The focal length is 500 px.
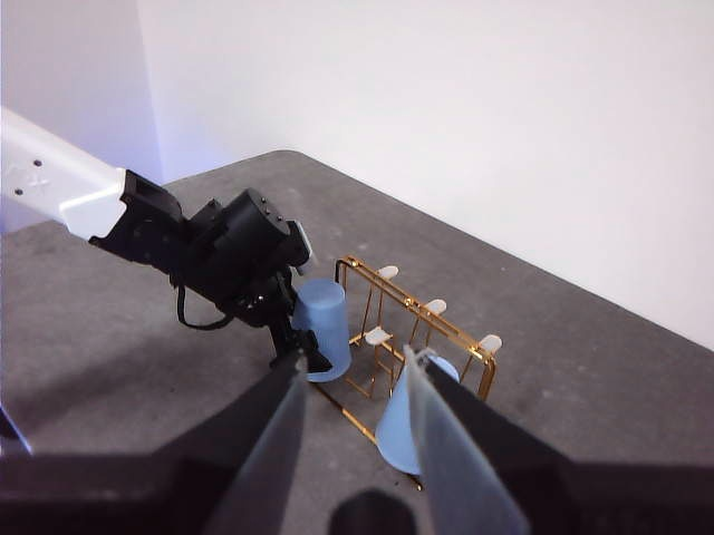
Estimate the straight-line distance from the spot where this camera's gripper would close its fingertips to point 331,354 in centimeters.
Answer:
45.8

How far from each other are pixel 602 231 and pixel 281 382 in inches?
32.16

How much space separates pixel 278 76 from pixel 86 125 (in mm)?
596

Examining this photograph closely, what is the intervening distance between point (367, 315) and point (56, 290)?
18.17 inches

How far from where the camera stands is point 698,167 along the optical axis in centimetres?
68.9

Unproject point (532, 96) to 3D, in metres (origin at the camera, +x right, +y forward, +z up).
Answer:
(0.261, 0.790, 0.266)

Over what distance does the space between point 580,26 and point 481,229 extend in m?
0.378

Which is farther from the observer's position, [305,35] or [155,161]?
[155,161]

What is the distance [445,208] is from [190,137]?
843 mm

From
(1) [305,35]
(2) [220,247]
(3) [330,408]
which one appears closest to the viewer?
(2) [220,247]

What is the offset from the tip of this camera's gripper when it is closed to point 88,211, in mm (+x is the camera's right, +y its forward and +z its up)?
(-215, 259, 68)

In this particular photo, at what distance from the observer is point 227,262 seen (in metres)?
0.447

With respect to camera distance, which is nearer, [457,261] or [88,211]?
[88,211]

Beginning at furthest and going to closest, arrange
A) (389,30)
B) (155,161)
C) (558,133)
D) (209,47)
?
(155,161), (209,47), (389,30), (558,133)

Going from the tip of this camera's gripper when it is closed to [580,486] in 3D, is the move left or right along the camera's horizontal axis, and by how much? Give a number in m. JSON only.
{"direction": "right", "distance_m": 0.024}

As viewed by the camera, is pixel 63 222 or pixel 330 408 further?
pixel 330 408

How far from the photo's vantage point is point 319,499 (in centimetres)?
53.7

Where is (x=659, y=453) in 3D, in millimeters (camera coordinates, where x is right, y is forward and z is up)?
(363, 624, -232)

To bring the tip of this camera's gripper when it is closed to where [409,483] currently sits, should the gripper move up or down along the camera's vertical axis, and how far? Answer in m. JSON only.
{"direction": "down", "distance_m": 0.217}

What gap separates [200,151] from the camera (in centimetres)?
144.5

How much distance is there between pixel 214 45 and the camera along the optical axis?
1.203 metres

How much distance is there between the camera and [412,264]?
0.882m

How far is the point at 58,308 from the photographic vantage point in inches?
28.27

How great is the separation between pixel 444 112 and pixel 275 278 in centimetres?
55.5

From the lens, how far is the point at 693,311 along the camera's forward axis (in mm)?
778

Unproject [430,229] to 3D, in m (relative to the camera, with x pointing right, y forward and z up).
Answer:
(0.126, 0.985, 0.072)

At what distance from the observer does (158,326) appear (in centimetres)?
71.0
